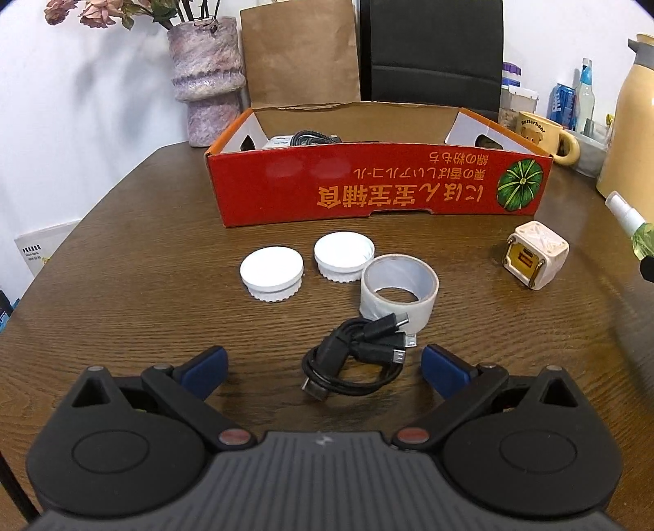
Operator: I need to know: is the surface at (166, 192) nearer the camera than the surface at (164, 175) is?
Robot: yes
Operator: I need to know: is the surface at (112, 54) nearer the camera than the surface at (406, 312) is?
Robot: no
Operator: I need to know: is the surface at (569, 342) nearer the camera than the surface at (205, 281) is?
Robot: yes
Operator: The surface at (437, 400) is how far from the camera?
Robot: 137 millimetres
